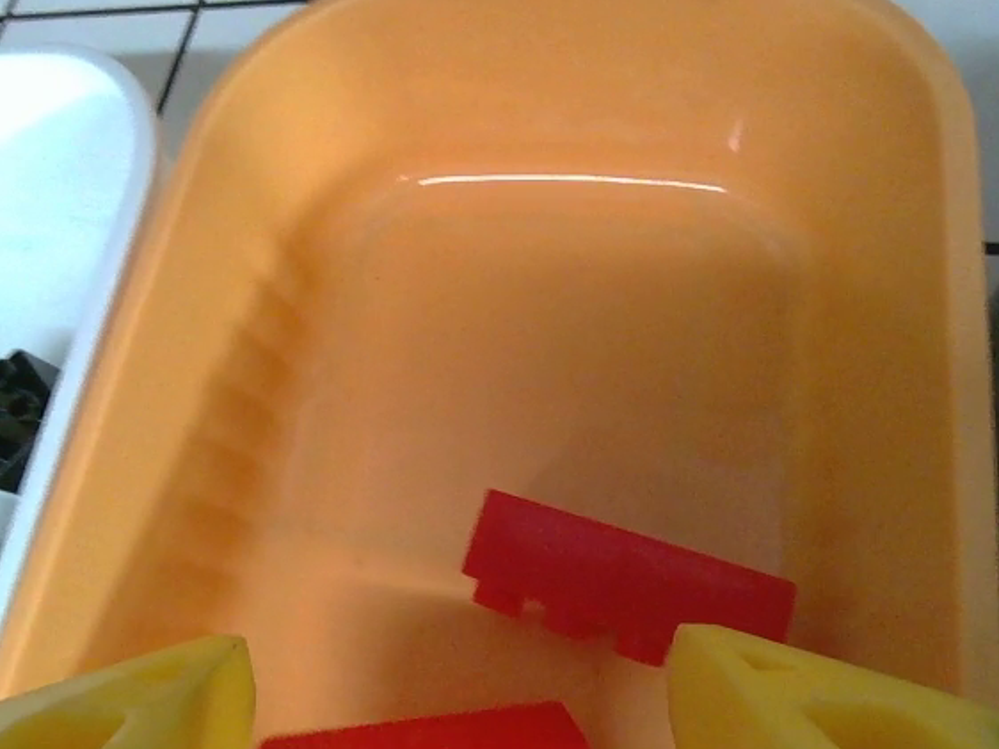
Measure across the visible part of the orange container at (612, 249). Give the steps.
True size ≈ 16.5 cm
Edge pixels: (84, 401), (987, 401)
Size in the image = 987 - 84 = 903 px
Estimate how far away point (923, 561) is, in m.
0.112
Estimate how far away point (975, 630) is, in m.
0.098
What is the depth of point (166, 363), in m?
0.162
